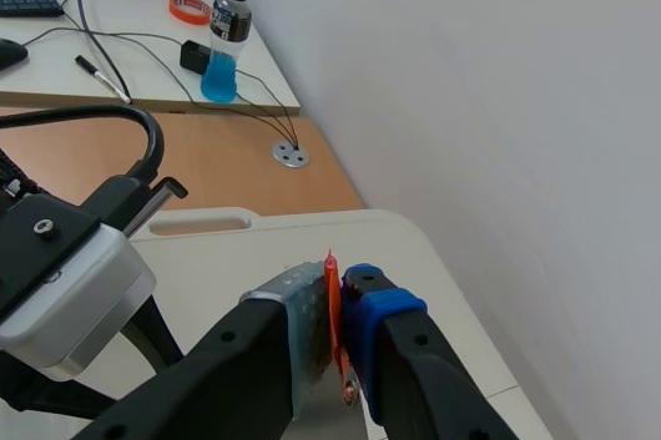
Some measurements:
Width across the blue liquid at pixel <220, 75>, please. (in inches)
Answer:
2.4 inches
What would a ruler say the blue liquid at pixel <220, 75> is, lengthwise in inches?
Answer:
3.5 inches
